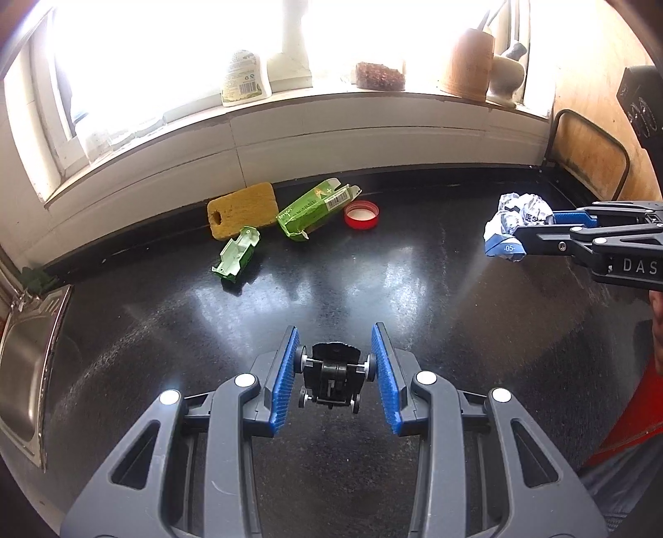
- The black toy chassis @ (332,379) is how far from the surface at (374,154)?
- 36.7 cm
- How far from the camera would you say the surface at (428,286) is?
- 28.5 cm
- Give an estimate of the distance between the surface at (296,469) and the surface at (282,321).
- 15.3 cm
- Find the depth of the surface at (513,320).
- 24.3 cm
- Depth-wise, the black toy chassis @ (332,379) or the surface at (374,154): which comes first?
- the black toy chassis @ (332,379)
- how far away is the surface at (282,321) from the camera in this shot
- 26.4 cm
